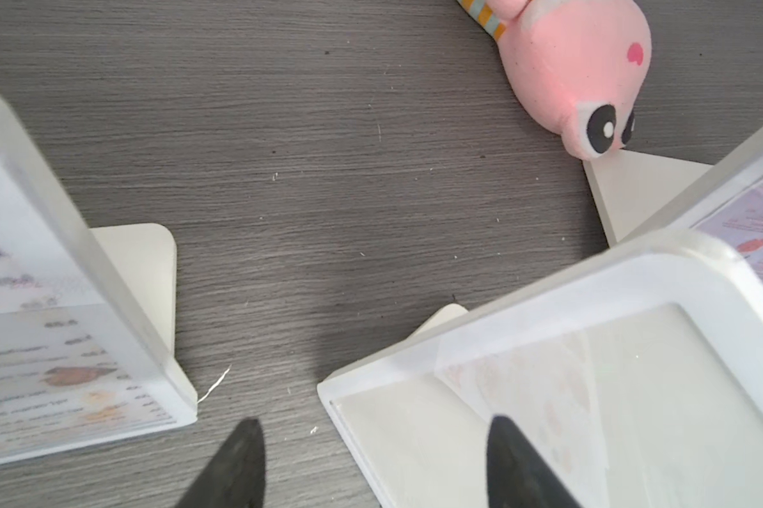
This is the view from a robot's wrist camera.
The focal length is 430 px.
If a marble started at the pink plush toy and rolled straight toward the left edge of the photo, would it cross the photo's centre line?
Yes

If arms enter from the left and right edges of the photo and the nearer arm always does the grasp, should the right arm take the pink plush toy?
Yes

